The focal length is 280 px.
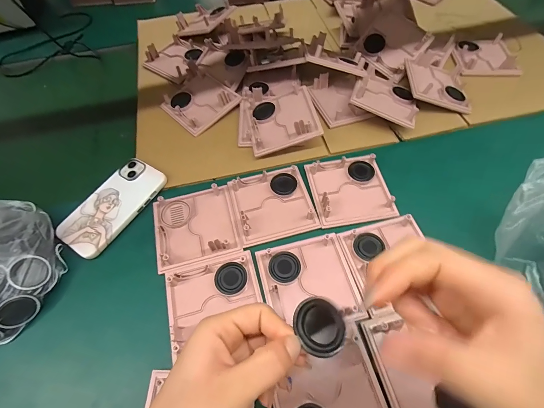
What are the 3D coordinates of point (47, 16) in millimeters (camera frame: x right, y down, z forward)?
(-595, -495, 745)

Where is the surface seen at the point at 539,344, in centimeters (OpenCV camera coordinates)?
(12.6, 6.6, 13.2)

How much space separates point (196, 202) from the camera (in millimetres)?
402

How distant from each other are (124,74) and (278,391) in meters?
0.718

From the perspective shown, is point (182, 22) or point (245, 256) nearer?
point (245, 256)

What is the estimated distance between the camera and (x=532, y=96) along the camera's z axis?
1.727 ft

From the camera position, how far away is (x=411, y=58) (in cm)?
51.6

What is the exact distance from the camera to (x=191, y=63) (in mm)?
521

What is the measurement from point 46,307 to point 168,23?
0.586 meters

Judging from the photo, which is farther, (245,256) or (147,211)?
(147,211)

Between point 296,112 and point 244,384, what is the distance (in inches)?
15.22

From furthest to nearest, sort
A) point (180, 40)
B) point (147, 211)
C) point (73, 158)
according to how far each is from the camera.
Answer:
point (180, 40) → point (73, 158) → point (147, 211)

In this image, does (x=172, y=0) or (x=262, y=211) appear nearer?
(x=262, y=211)

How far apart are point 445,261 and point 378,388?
21.0cm

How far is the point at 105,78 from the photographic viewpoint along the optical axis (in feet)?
2.099

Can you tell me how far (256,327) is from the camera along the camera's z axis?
0.195 meters

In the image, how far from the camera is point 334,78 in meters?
0.524

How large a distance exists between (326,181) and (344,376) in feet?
0.797

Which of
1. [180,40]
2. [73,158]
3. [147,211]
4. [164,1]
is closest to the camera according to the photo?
[147,211]

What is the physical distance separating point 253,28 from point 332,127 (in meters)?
0.259

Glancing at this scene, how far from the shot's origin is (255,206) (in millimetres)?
393

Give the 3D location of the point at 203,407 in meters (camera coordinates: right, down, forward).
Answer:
(-0.038, 0.112, 0.155)

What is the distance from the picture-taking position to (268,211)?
1.284ft
